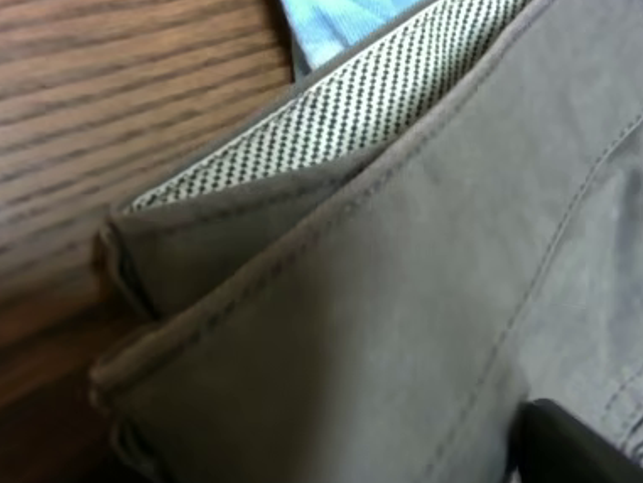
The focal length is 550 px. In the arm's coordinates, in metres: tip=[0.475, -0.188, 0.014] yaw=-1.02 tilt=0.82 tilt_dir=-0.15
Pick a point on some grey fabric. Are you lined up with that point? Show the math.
Grey fabric: at (615, 245)
Spot straight below the gripper: (363, 427)
Gap right in the image ≈ 0.057 m
Gap up in the image ≈ 0.035 m
Image right, in the arm's axes = (cos(yaw), sin(yaw)) = (cos(-1.02), sin(-1.02)) = (0.523, -0.852)
Image up, in the arm's axes = (-sin(yaw), cos(yaw)) = (0.852, 0.523)
Move = gap right · image right + gap up · image up = 0.057 · (0.523, -0.852) + 0.035 · (0.852, 0.523) = (0.060, -0.030) m
Target = tip + move = (0.475, -0.188) + (0.060, -0.030) = (0.535, -0.218) m
Distance to move = √(0.060² + (-0.030)²) = 0.067 m
Lined up (within 0.02 m)? 0.067 ≥ 0.02, so no
